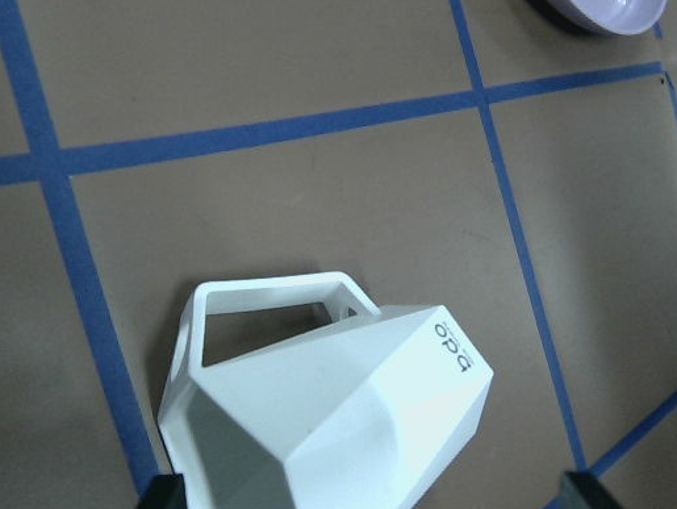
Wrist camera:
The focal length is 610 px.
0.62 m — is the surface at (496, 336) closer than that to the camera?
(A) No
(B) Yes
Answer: B
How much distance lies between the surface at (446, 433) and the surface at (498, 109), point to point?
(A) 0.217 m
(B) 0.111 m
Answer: A
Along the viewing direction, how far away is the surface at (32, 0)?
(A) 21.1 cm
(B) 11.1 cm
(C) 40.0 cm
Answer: A
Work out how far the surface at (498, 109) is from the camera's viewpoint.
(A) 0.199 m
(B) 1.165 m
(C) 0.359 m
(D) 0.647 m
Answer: C
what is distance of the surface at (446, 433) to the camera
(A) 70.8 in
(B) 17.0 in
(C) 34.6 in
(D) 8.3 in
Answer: D
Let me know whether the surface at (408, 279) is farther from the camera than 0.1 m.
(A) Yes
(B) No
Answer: A
